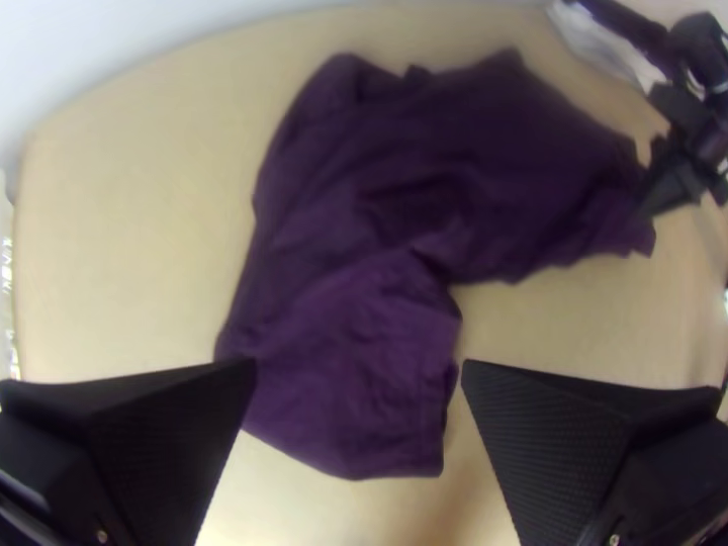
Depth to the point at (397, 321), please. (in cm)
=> 21.7
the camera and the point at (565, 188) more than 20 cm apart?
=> Yep.
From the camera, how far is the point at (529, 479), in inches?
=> 2.6
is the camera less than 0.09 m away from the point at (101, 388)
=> Yep.
